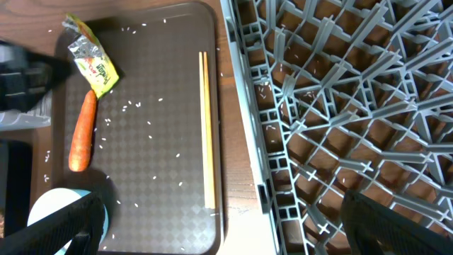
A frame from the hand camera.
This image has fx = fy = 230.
<question>State the lateral offset of the light-blue cup at <59, 197> with respect to the gripper tips. [cm]</question>
<answer>It's 25.1 cm left.</answer>
<question>I want to know how far the light-blue cup at <59, 197> is from the camera. [cm]</question>
<answer>It's about 34.4 cm away.</answer>
